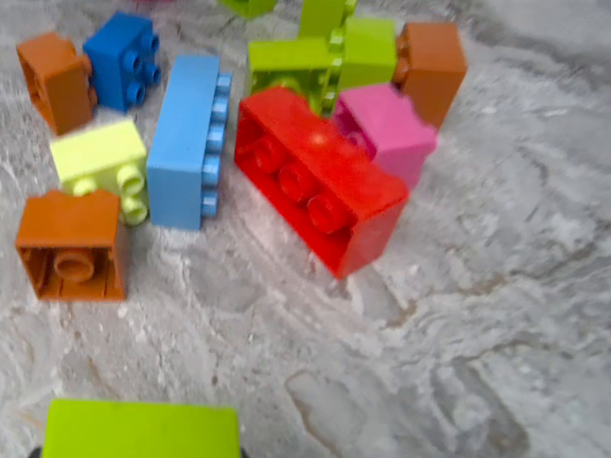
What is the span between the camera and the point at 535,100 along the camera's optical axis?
0.830ft

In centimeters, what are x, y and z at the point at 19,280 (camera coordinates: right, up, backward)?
(-9.9, -1.8, -14.7)

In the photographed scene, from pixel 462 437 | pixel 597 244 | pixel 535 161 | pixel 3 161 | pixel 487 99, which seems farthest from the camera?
pixel 487 99

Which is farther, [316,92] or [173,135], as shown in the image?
[316,92]

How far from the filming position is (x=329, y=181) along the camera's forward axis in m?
0.158

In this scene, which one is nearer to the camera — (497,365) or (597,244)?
(497,365)

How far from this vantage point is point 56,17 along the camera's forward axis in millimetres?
247

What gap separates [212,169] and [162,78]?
94 mm

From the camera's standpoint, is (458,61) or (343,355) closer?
(343,355)

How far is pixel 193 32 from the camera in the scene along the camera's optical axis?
10.07 inches

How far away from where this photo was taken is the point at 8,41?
0.228 meters

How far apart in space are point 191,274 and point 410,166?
0.083 metres

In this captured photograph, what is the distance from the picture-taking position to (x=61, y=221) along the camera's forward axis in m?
0.129

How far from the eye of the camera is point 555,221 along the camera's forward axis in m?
0.208

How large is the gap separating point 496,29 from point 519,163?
9.6 centimetres

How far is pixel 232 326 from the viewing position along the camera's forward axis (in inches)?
6.13

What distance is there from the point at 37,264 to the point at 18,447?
0.051 m

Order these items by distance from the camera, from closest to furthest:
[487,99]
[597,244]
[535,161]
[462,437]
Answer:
[462,437], [597,244], [535,161], [487,99]

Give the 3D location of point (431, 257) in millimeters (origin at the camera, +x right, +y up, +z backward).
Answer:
(39, -9, -188)

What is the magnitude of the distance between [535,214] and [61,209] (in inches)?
6.65

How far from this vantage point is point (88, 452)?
69 millimetres

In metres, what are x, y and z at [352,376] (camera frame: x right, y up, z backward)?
(0.011, -0.040, -0.155)

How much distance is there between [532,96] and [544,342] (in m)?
0.120
